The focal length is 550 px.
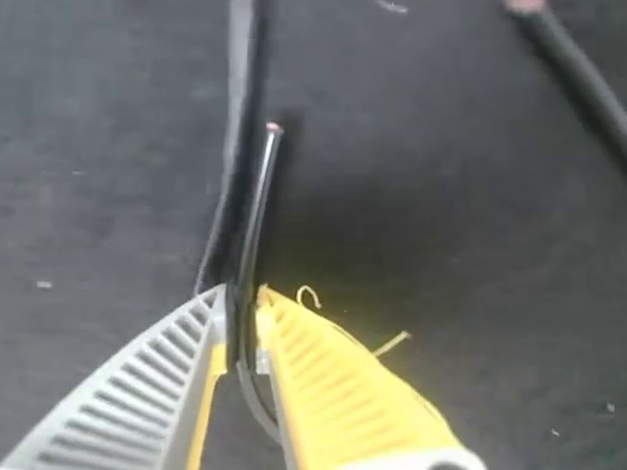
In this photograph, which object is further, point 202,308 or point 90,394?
point 202,308

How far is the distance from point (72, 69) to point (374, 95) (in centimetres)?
5.4

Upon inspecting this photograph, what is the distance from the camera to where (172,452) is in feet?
0.28

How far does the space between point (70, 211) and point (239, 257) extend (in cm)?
3.5

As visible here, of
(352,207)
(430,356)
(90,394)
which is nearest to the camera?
(90,394)

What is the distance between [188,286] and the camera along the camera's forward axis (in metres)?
0.12

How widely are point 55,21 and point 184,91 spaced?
0.079 feet

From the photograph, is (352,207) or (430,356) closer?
(352,207)

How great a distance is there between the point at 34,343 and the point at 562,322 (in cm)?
12.1

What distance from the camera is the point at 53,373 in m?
0.13

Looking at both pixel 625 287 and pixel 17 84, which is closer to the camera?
pixel 17 84

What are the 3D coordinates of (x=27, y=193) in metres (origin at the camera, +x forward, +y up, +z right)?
(0.107, 0.008, -0.057)

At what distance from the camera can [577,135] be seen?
10.7cm

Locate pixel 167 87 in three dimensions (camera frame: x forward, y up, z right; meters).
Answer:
(0.098, 0.027, -0.026)

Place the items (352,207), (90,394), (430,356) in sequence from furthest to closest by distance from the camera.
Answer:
1. (430,356)
2. (352,207)
3. (90,394)

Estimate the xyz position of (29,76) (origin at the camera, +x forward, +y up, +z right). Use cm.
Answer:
(9.6, 2.8, -5.1)

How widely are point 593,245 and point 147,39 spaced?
9.9 cm

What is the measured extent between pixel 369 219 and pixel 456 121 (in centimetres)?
2.6

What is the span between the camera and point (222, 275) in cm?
11.9

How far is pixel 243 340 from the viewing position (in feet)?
0.40

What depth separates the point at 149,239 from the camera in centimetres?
11.3

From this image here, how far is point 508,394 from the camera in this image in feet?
0.46

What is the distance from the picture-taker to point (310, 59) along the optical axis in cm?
9.8
